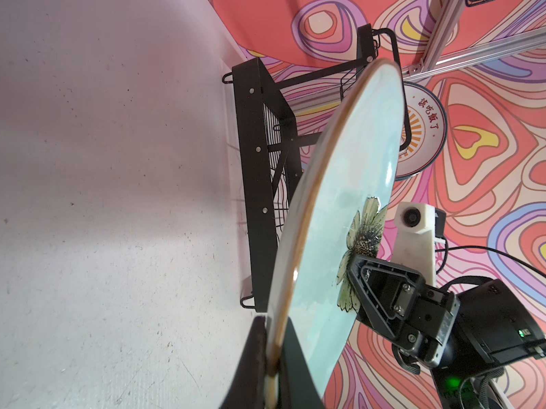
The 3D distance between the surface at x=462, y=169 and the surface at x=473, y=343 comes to 55 cm.
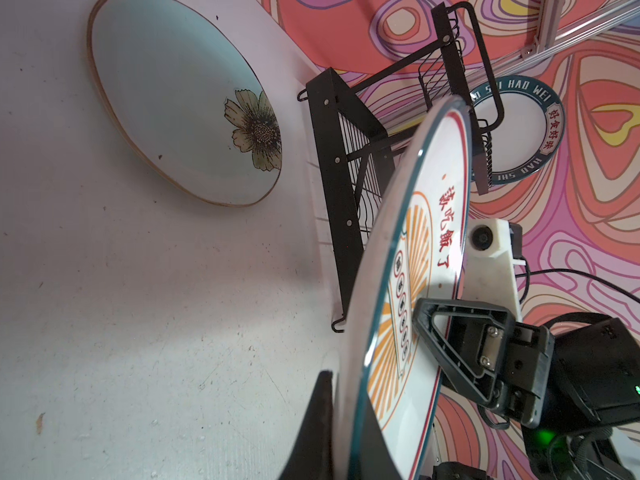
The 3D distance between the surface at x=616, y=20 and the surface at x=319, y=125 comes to 71 cm.
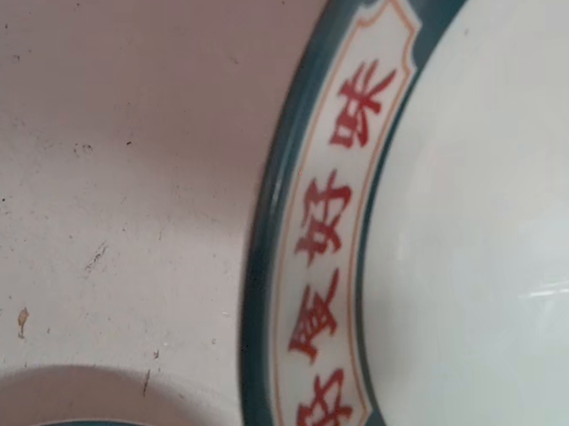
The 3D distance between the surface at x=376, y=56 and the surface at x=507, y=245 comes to 5 cm.
